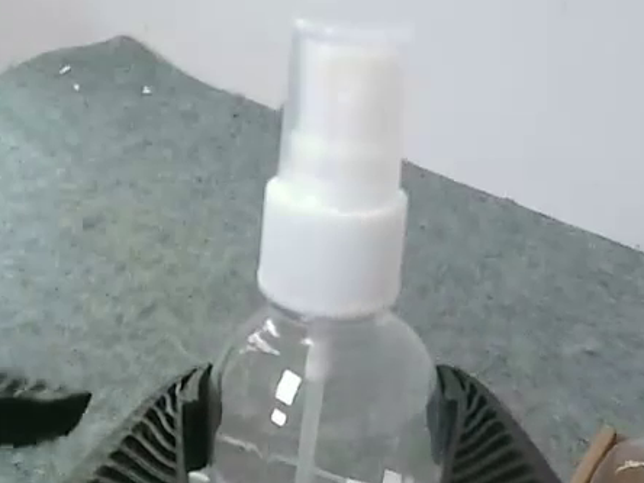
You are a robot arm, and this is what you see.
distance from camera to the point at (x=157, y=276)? 462 mm
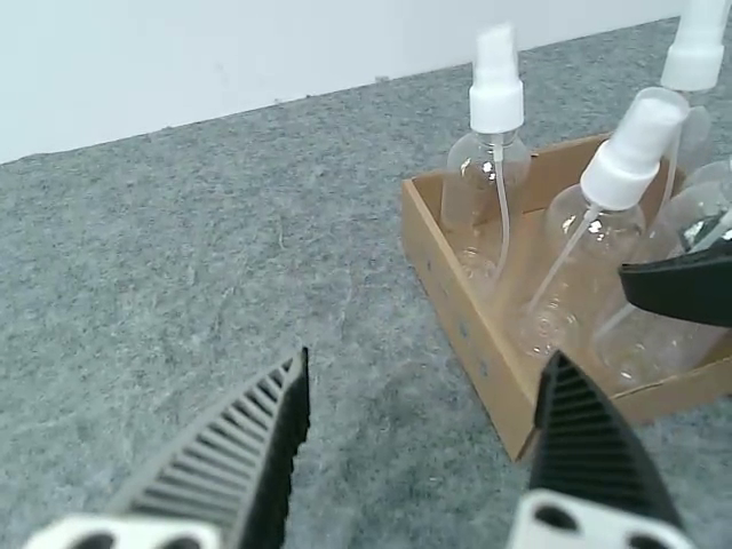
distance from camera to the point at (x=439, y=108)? 434 mm
